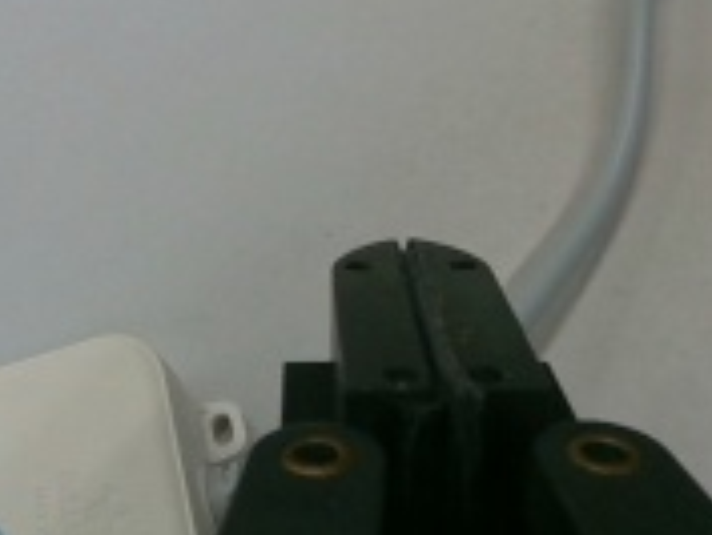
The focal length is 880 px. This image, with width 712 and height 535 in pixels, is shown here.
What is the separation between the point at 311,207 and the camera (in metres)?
0.22

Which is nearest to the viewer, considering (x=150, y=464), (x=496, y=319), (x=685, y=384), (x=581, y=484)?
(x=581, y=484)

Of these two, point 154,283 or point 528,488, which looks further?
point 154,283

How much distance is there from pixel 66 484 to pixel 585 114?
153mm

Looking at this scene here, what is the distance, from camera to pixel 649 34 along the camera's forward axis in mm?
234

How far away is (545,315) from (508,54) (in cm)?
8.1

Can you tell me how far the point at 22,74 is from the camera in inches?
10.00

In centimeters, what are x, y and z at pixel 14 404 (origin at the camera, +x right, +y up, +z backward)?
(-6.7, -2.7, -16.9)

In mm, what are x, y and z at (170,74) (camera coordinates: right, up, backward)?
(-53, 55, -248)

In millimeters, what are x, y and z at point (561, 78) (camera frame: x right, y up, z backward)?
(55, 50, -233)

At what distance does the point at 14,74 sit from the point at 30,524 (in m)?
0.15

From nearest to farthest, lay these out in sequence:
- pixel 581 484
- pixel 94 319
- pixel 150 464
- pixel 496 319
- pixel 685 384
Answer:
pixel 581 484 → pixel 496 319 → pixel 150 464 → pixel 685 384 → pixel 94 319

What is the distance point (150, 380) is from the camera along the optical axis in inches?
6.66

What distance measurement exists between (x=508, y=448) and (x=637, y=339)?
4.85 inches

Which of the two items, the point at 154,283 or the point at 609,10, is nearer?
the point at 154,283

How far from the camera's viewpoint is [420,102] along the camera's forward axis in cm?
23.4

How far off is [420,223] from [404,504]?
0.456 feet

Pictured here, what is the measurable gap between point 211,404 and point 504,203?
0.09 metres

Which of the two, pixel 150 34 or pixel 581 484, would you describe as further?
pixel 150 34

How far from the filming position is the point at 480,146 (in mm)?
225

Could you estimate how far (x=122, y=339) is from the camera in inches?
6.85

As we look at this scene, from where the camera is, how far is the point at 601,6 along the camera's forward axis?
0.806 ft

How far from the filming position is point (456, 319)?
0.10 meters
